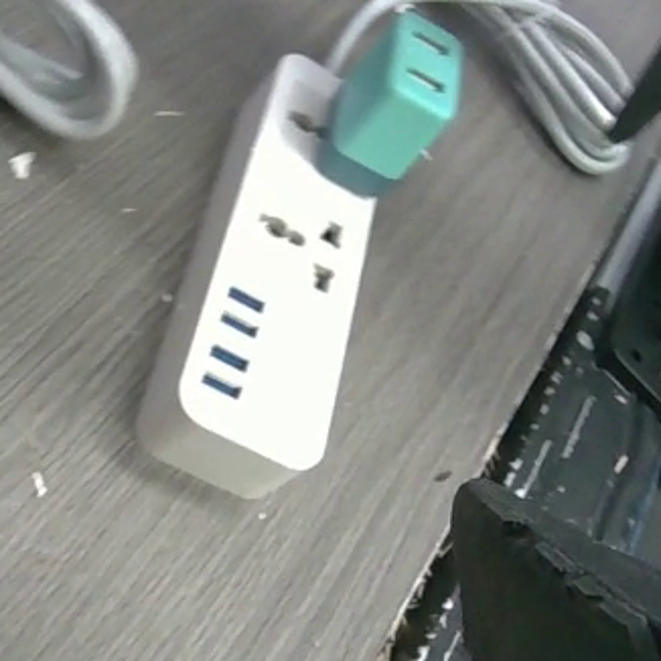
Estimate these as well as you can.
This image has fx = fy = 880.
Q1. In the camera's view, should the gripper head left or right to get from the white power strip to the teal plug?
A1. right

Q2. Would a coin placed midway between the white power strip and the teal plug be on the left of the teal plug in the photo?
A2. yes

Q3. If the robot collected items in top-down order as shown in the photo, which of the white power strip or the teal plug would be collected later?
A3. the white power strip

